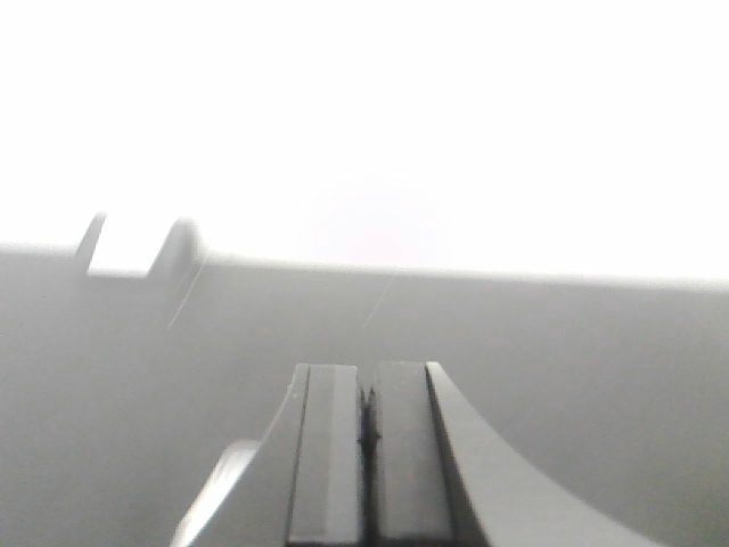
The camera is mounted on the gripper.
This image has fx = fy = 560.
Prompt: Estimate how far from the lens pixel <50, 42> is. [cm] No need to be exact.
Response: Roughly 74cm.

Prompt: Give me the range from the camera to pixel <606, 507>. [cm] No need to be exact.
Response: Approximately 52cm.

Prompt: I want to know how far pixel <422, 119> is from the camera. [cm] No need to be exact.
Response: It's roughly 76cm from the lens.

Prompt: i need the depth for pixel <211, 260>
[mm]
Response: It's about 868mm away.

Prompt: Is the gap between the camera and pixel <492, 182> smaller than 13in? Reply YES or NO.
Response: NO

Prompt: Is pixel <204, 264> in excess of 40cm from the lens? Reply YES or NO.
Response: YES

